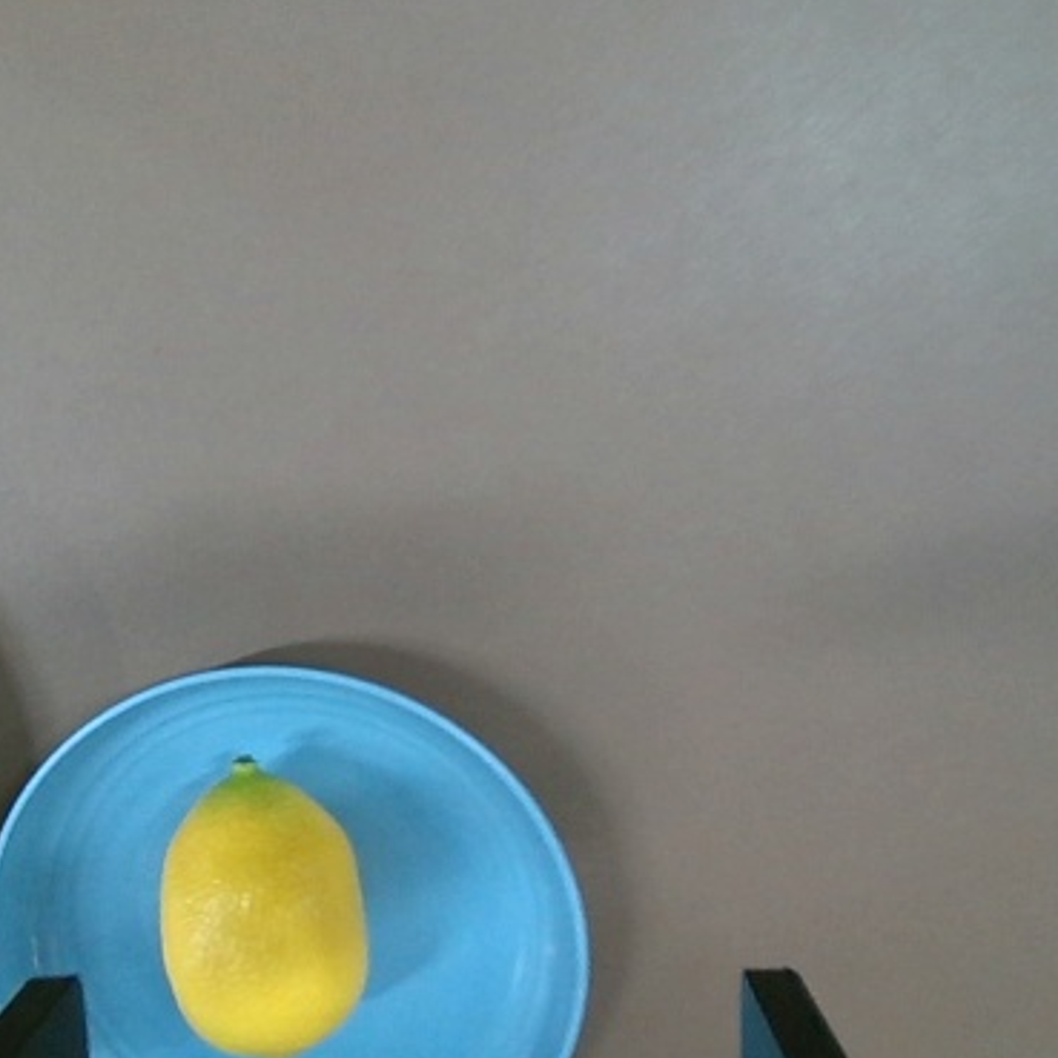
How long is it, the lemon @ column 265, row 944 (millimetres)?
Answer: Roughly 82 mm.
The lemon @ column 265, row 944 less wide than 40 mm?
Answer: No.
